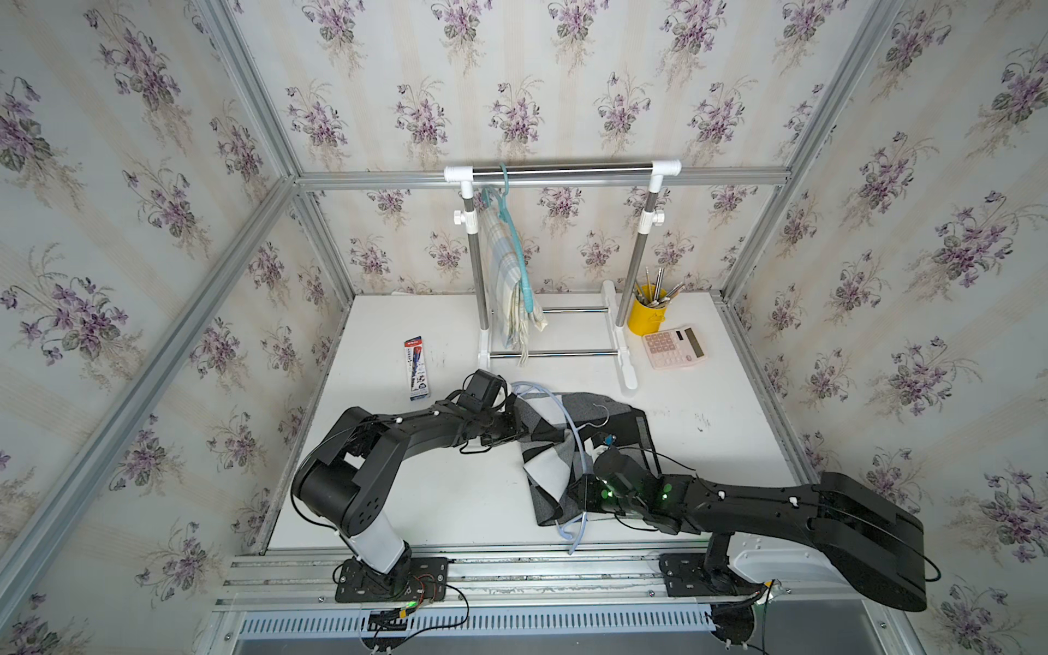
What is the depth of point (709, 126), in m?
0.912
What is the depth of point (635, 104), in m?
0.875
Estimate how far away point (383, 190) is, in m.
1.017
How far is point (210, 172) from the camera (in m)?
0.749
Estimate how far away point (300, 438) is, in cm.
97.6
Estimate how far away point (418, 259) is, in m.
1.184
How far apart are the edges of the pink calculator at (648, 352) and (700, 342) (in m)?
0.142
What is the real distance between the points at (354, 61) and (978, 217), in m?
1.120
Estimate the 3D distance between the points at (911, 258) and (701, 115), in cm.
49.6
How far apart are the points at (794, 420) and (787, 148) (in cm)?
66.4
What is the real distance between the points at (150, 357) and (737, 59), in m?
1.177
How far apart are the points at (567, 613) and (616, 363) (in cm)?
56.3
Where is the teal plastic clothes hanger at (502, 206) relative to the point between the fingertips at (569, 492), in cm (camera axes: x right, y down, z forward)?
-13.6, -58.5, -3.8
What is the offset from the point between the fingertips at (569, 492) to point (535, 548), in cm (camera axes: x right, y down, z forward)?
-7.1, 10.5, -2.5
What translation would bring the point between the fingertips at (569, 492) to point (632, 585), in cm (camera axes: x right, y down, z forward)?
10.9, 13.8, -9.0
